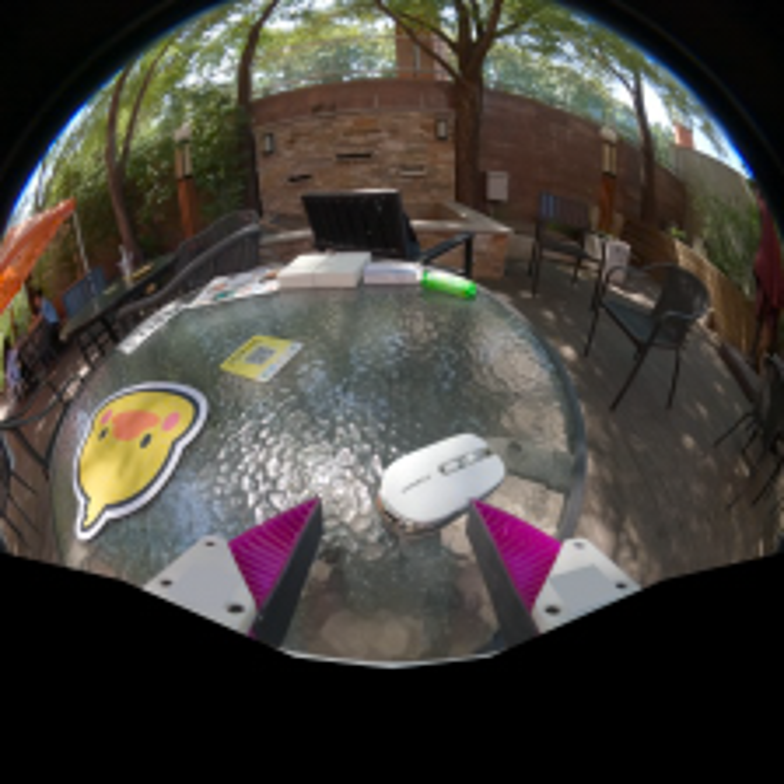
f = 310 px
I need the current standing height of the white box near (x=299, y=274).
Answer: 3cm
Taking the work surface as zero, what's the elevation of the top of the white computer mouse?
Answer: 2cm
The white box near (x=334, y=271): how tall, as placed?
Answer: 3cm
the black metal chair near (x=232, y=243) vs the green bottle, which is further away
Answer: the black metal chair
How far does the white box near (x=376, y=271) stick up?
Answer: 2cm
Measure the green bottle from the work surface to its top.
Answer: 2cm
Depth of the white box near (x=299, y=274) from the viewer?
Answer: 51cm
